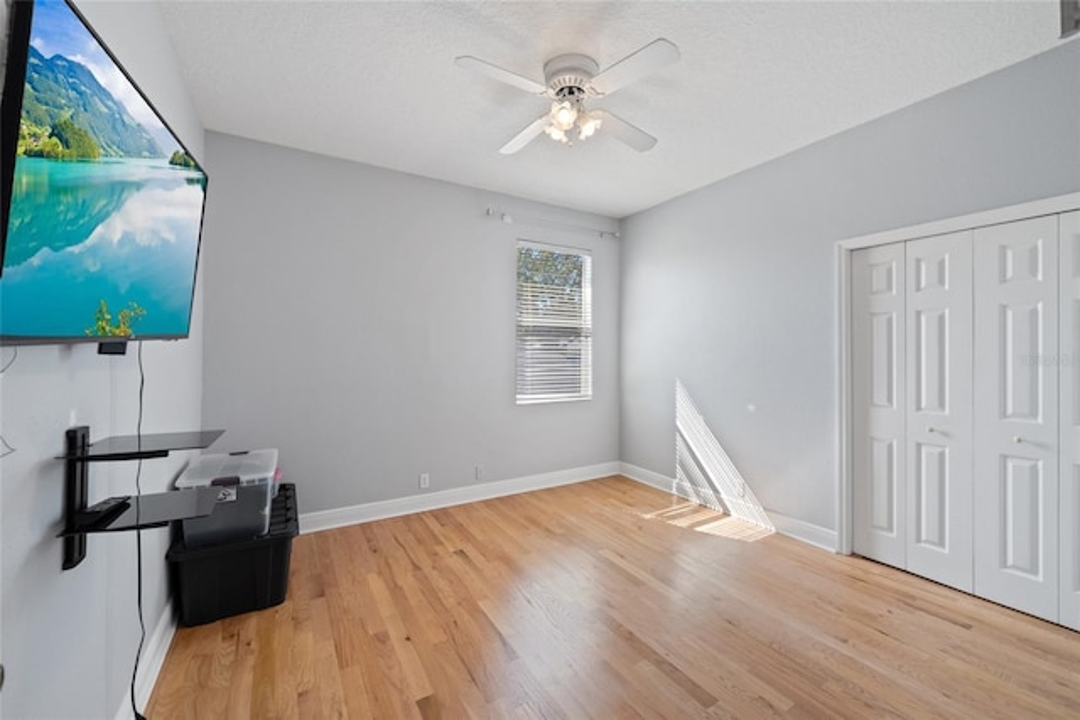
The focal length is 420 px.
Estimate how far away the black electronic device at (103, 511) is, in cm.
117.9
